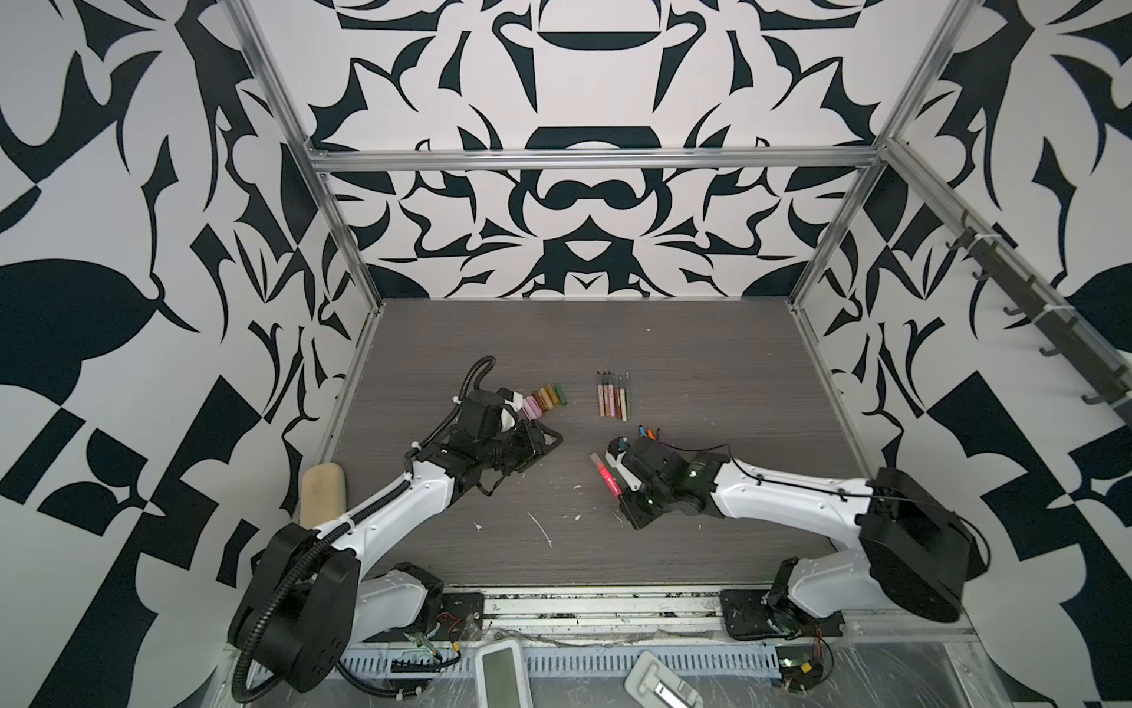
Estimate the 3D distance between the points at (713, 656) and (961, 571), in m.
0.424
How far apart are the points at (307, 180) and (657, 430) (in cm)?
93.6
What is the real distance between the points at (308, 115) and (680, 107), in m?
0.739
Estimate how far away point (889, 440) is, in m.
0.926
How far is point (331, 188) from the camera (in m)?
1.007
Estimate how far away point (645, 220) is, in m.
1.088
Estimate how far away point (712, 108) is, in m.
0.886
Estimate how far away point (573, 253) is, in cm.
116.4
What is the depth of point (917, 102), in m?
0.854
